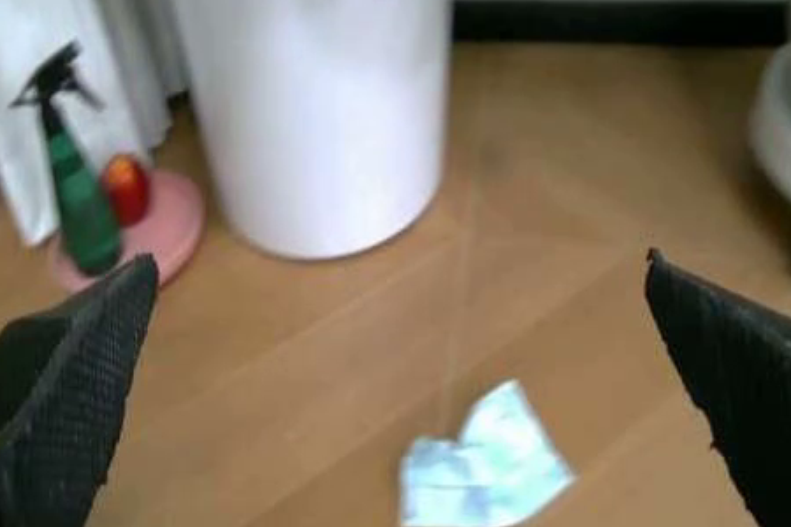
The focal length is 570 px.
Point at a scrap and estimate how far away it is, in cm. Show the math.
Location: (486, 464)
Edge pixels: (402, 521), (546, 431)
Apparent size = sqrt((546 - 402)**2 + (521 - 431)**2) = 170 px
True size ~ 16.2 cm
Distance = focal length * true size / apparent size = 570 * 16.2 / 170 = 54.3 cm
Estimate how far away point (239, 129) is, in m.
0.690
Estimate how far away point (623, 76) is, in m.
0.948
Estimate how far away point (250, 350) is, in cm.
68.4
